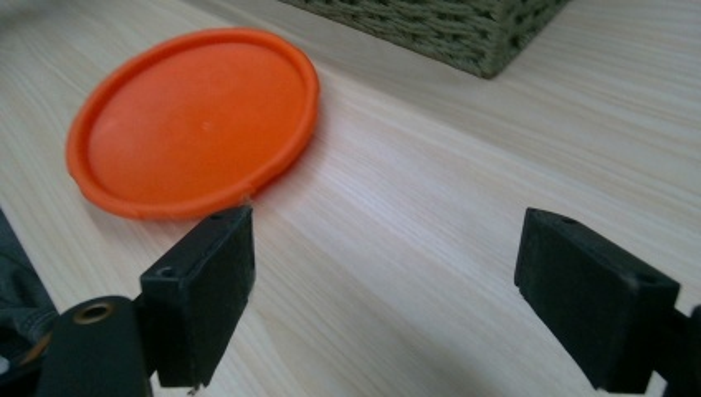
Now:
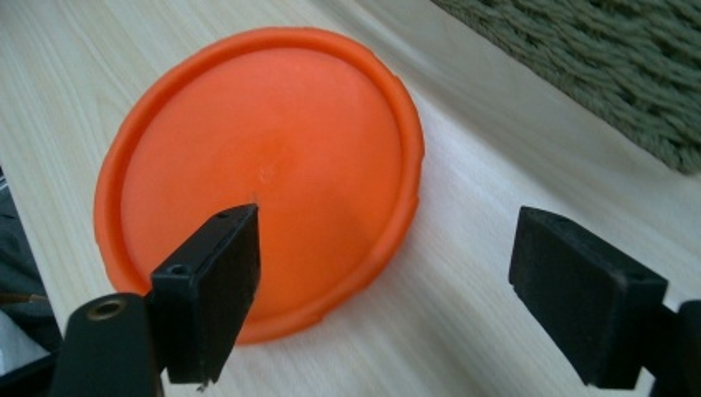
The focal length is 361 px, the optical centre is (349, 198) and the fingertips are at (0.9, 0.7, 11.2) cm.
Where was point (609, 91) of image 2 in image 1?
[431, 37]
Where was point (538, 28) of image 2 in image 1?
[383, 9]
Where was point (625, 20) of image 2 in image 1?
out of view
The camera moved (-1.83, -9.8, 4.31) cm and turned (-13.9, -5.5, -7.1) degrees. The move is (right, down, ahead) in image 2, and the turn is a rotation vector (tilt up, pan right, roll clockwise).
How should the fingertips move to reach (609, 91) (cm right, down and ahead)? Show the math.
Match in image 1: (431, 37)
Lens distortion: small
Without the rotation = (431, 37) rotated by (13.9, 5.5, 7.1) degrees = (514, -74)
Shift in y = -74 - 91 = -165 px
Pixels from centre = -74 - 198 = -272 px
Depth = (focal length * move down - pixels from centre * move ahead) / shift = (361 * (-9.8) - (-272) * 4.31) / (-165) = (-3537.8 - (-1172.32)) / (-165) = -2365.48 / (-165) = 14.3 cm
Right of the camera = (x - centre x) * depth / focal length = (609 - 349) * 14.3 / 361 = 10.3 cm
Down from the camera = (y - centre y) * depth / focal length = (91 - 198) * 14.3 / 361 = -4.2 cm
Offset = (right, down, depth) - fingertips = (10.3, -4.2, 14.3) - (0.9, 0.7, 11.2) = (9.4, -4.9, 3.1) cm
Between the fingers? no
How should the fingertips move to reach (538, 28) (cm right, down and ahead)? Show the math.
Match in image 1: (383, 9)
Lens distortion: small
Without the rotation = (383, 9) rotated by (13.9, 5.5, 7.1) degrees = (462, -117)
Shift in y = -117 - 28 = -145 px
Pixels from centre = -117 - 198 = -315 px
Depth = (focal length * move down - pixels from centre * move ahead) / shift = (361 * (-9.8) - (-315) * 4.31) / (-145) = (-3537.8 - (-1357.65)) / (-145) = -2180.15 / (-145) = 15.0 cm
Right of the camera = (x - centre x) * depth / focal length = (538 - 349) * 15.0 / 361 = 7.9 cm
Down from the camera = (y - centre y) * depth / focal length = (28 - 198) * 15.0 / 361 = -7.1 cm
Offset = (right, down, depth) - fingertips = (7.9, -7.1, 15.0) - (0.9, 0.7, 11.2) = (7.0, -7.8, 3.8) cm
Between the fingers? no
